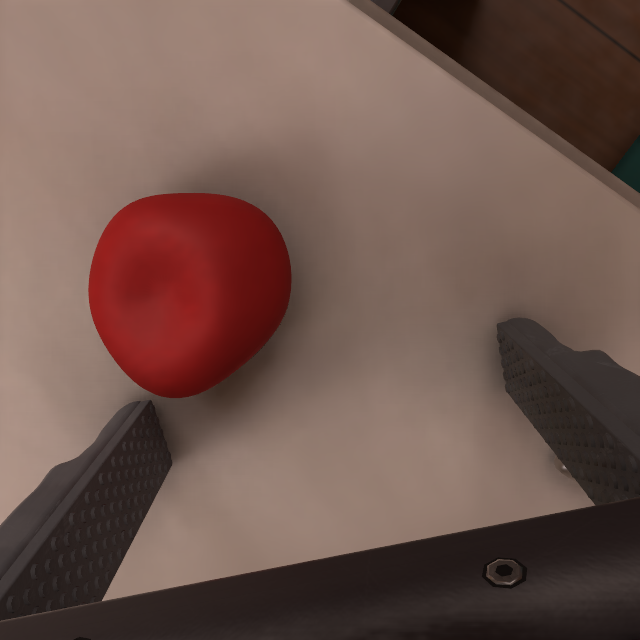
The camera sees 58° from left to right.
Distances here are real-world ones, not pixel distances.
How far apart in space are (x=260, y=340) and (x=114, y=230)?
4.4 centimetres

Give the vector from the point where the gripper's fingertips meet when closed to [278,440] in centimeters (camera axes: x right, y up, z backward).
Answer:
(-1.6, -1.5, -0.5)

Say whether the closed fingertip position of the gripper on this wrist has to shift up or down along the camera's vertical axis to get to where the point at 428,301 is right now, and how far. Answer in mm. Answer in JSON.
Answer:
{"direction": "up", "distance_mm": 30}

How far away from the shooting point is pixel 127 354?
0.442ft

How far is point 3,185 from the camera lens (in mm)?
168

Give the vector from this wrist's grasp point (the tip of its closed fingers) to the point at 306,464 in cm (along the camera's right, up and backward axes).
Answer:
(-0.7, -2.4, -0.7)

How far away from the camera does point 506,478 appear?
0.628 ft

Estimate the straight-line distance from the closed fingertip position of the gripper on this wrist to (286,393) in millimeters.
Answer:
13

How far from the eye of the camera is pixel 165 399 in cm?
18.5

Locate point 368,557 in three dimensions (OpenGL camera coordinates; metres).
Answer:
(0.006, -0.029, -0.071)

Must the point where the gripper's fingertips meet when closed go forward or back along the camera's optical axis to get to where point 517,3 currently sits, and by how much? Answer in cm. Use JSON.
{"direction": "forward", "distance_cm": 64.2}

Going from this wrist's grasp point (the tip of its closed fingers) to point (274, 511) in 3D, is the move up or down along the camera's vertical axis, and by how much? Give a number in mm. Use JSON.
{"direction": "down", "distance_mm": 41}

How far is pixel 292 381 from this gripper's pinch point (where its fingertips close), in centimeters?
1.2

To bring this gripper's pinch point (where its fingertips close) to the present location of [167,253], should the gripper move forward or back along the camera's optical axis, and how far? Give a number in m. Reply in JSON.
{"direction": "back", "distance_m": 0.055}

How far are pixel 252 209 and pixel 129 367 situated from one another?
49 mm

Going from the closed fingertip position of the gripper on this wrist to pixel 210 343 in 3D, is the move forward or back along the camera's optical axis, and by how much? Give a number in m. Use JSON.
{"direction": "back", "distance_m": 0.050}

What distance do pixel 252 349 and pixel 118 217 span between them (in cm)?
4.5

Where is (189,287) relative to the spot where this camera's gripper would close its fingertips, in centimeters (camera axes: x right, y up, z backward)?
(-3.3, 3.2, 5.2)

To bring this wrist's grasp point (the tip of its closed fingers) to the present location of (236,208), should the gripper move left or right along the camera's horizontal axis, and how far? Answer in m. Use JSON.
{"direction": "left", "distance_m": 0.023}

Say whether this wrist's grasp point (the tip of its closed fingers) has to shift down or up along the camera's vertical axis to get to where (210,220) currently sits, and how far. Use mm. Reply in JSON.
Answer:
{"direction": "up", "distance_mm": 47}
